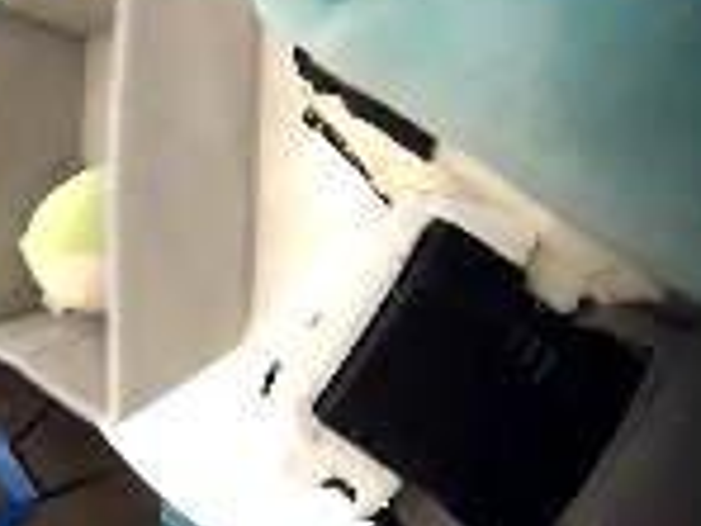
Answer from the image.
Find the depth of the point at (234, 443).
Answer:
About 33.5 cm.
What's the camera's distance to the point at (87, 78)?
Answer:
About 29.5 cm.
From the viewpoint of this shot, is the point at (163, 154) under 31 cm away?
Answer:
Yes.
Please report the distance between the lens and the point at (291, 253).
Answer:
About 29.5 cm.
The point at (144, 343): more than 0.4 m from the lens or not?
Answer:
No.
